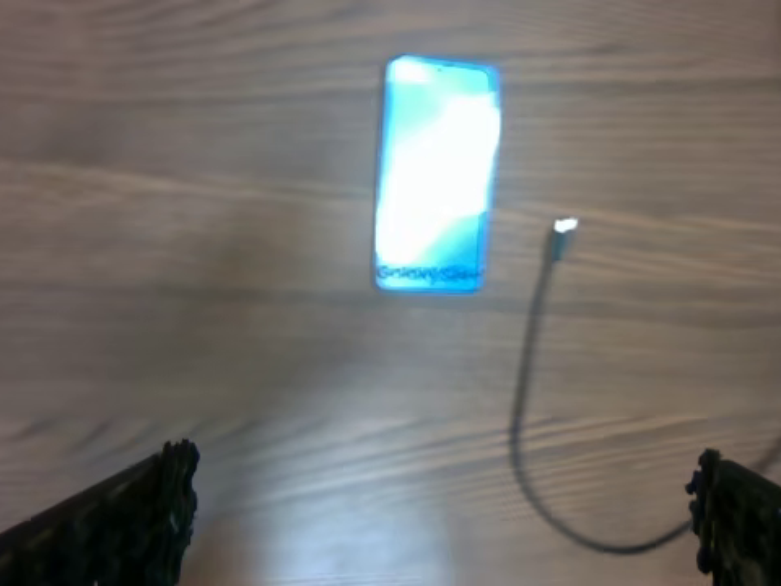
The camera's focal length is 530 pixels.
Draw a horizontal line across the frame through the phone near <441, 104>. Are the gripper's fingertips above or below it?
below

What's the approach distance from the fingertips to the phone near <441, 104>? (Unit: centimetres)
30.6 cm

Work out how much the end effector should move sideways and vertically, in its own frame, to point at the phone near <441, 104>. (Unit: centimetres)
left by 0.5 cm, up by 3.0 cm

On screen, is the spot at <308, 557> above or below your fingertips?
below

